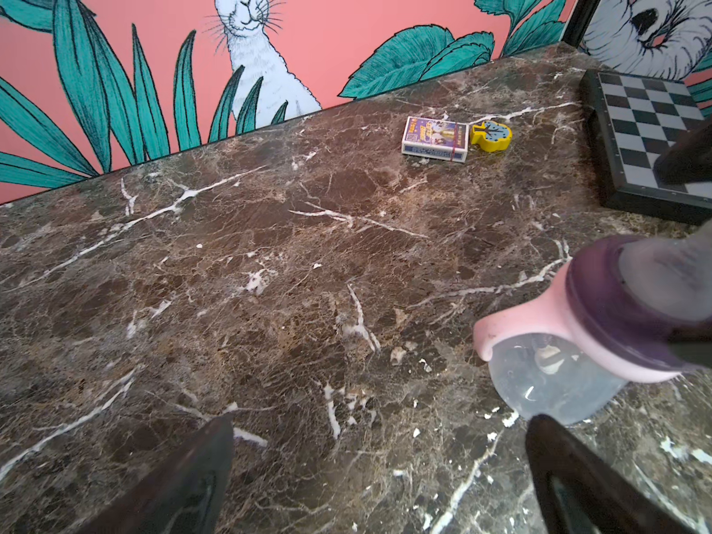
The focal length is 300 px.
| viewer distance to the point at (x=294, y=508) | 21.9 cm. |
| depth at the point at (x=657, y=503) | 20.4 cm. |
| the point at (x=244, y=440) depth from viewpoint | 24.3 cm. |
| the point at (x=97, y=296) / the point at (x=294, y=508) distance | 27.2 cm. |
